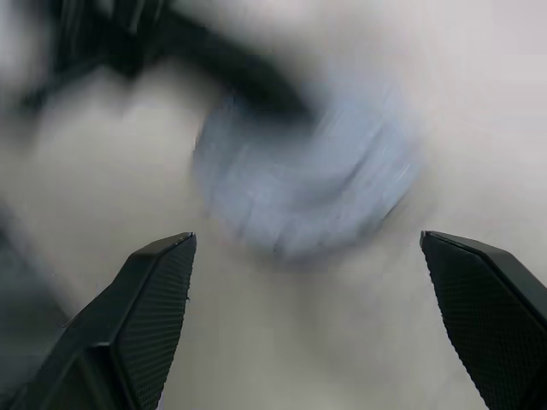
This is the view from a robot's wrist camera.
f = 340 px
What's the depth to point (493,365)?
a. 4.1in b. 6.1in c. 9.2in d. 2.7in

d.

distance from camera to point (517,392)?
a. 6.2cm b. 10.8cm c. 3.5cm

a.

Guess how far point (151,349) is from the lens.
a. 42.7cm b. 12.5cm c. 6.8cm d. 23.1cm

c.

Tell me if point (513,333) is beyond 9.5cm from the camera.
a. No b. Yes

a.

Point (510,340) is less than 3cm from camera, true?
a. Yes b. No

b.

